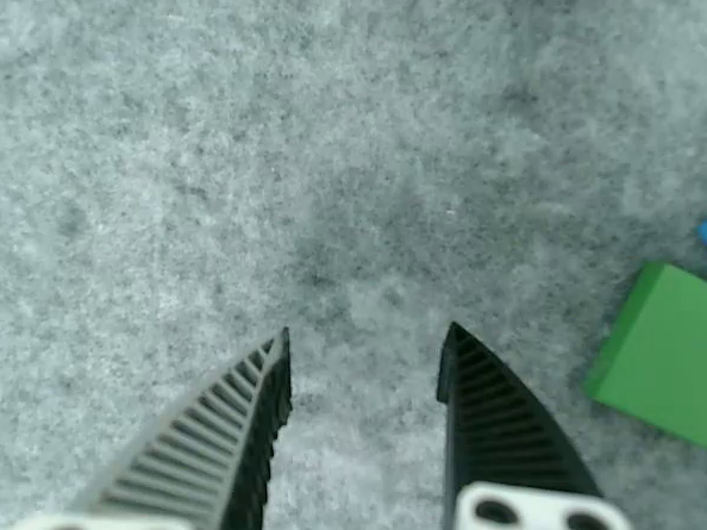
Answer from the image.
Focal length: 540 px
distance from camera to the point at (136, 375) = 0.13 m.
the point at (324, 441) distance to camera = 0.13 m.
distance between the point at (405, 421) and the point at (437, 270) = 0.04 m.
depth to the point at (430, 299) = 0.13 m.
the point at (611, 17) range from camera = 0.12 m.
